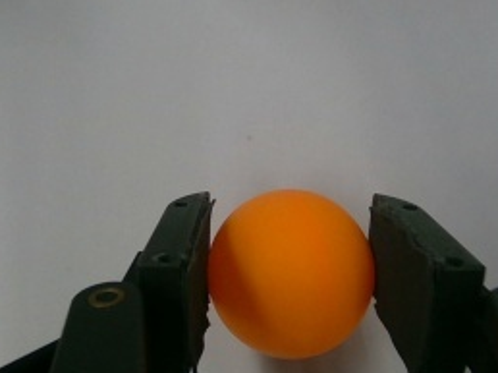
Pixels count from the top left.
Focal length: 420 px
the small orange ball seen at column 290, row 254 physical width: 3.1 cm
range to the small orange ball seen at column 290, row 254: 7.2 cm
